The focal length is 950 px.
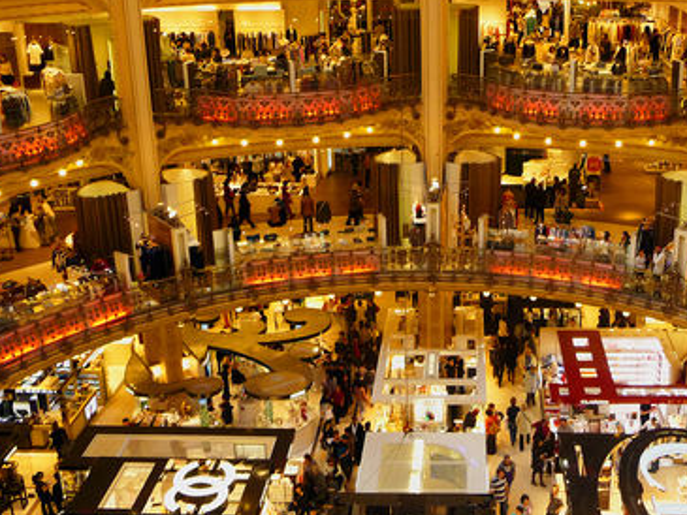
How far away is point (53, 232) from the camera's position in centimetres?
2874

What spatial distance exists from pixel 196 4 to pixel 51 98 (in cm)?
416

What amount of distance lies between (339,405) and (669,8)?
854 inches

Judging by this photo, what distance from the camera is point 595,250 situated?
21.8 metres

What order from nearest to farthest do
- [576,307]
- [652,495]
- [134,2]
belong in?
[652,495] → [134,2] → [576,307]

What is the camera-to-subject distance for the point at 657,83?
72.5ft

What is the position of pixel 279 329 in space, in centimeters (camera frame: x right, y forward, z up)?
(-165, 2539, -189)

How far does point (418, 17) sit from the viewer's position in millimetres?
23498

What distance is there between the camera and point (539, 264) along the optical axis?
2226 cm

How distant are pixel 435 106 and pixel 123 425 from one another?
421 inches

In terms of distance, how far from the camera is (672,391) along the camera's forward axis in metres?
20.5

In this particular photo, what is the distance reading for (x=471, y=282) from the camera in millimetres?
22890

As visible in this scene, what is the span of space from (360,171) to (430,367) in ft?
36.0

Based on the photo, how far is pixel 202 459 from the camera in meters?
20.0

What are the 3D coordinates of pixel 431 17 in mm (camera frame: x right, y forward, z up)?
(2176, 23252, 5920)

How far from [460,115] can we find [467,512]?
1059 cm

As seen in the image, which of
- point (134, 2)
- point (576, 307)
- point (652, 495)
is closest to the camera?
point (652, 495)

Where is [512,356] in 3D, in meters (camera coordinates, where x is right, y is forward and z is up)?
(4.34, 24.30, -2.53)

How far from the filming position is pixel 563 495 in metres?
19.5

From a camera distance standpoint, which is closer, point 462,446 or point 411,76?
point 462,446

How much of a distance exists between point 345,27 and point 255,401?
16312mm

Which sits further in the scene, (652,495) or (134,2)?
(134,2)
